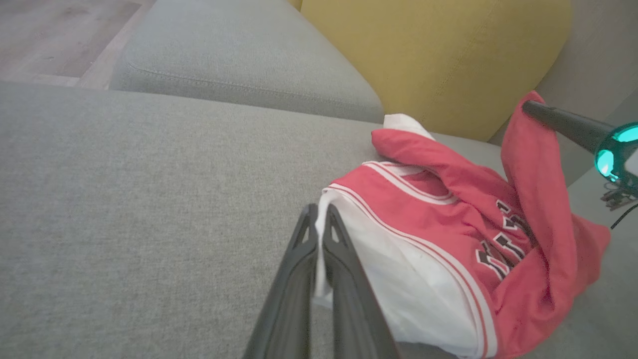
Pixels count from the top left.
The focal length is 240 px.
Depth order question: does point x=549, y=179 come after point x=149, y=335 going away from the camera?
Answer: yes
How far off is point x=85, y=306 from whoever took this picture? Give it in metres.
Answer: 0.111 m
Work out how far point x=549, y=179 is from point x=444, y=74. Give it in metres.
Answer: 0.402 m
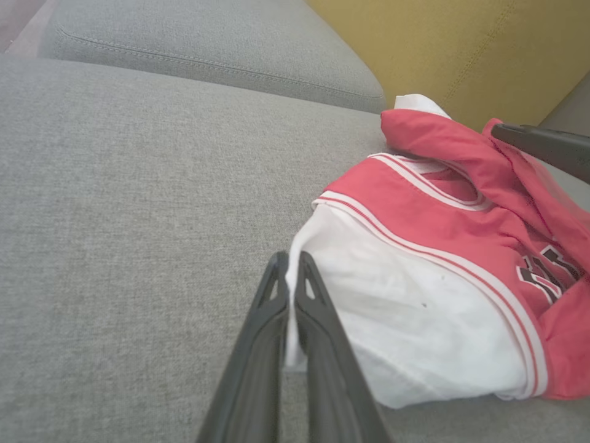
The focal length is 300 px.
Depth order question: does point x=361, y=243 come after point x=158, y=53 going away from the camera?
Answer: no
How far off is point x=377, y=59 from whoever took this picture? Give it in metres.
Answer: 0.664 m
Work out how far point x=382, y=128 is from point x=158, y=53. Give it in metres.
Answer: 0.314 m
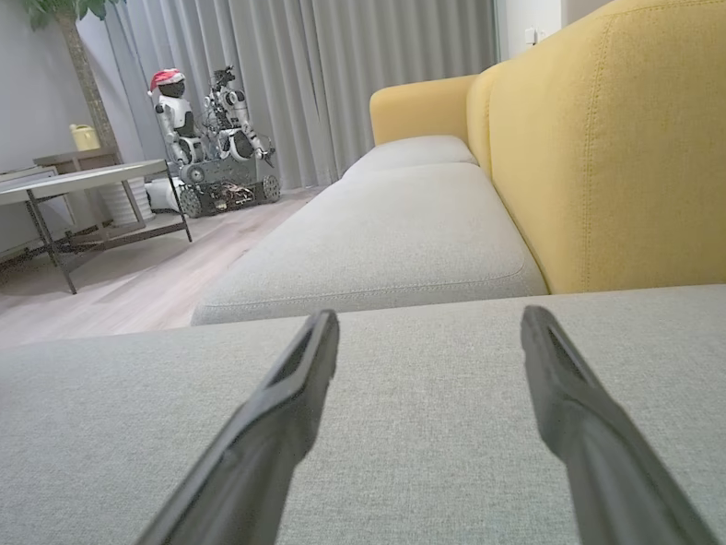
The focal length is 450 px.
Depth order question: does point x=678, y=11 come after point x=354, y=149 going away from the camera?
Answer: no
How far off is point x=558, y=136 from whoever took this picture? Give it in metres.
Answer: 0.572 m
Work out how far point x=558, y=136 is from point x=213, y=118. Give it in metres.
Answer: 3.385 m
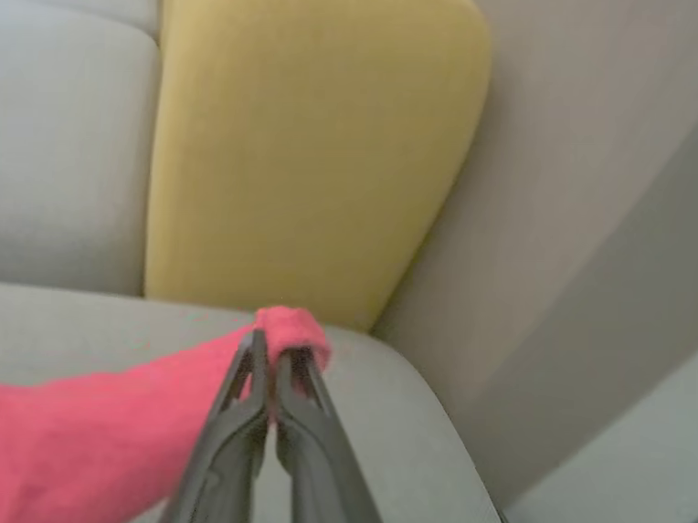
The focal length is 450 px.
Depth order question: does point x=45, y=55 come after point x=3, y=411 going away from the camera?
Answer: yes
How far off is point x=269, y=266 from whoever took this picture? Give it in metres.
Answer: 0.491 m
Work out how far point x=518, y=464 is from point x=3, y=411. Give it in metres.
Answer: 0.626 m
